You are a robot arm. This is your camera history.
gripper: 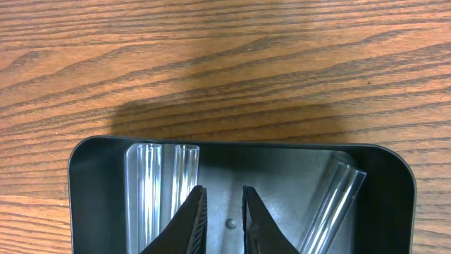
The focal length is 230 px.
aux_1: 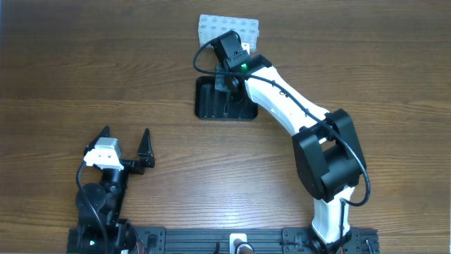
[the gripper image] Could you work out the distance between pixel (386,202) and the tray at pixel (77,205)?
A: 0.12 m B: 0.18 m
B
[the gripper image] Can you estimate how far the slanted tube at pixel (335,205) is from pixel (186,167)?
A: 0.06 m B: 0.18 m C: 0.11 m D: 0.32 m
C
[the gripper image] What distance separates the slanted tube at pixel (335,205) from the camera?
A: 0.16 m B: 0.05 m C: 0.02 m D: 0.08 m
A
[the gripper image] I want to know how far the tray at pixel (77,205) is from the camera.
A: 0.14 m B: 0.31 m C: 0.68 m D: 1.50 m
A
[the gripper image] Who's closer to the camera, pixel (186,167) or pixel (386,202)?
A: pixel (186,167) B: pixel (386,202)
B
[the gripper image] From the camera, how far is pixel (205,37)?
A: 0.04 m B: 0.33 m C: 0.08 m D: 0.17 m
D
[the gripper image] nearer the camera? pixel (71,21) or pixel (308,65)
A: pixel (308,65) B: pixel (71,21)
A
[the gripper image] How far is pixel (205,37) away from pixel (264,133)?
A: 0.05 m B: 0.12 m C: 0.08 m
C
